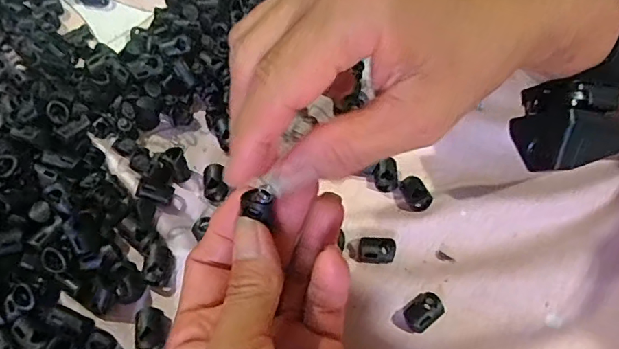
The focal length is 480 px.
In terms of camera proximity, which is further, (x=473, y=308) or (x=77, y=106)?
(x=77, y=106)

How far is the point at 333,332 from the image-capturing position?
208 mm

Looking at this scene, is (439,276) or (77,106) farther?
(77,106)

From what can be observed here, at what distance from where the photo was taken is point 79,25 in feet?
1.143

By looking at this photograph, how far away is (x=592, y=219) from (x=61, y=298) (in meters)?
0.294

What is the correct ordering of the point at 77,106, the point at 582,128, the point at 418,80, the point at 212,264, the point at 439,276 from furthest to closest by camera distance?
the point at 77,106 > the point at 439,276 > the point at 582,128 > the point at 212,264 > the point at 418,80

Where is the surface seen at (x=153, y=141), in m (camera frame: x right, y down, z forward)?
(-0.097, -0.020, 0.302)

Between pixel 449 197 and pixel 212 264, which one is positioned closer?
pixel 212 264

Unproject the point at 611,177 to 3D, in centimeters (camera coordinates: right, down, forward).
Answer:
(18.4, 0.2, 29.6)

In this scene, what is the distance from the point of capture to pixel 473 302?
0.256 meters

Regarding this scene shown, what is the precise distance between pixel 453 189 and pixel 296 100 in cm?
15.7

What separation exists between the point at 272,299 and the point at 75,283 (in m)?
0.121

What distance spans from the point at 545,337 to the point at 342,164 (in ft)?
0.513

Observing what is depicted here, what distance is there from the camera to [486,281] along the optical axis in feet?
0.855

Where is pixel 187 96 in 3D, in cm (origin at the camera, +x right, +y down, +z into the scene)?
(-7.8, -5.0, 30.7)

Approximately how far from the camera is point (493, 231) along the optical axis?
0.277 meters

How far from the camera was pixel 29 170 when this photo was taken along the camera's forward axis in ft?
0.874

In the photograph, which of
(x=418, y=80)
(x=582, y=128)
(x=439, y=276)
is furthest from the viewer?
(x=439, y=276)

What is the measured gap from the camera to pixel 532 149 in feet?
0.794

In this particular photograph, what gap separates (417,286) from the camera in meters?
0.259

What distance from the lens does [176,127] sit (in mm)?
305

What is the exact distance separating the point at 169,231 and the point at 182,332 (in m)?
0.085

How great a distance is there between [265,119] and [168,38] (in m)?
0.172
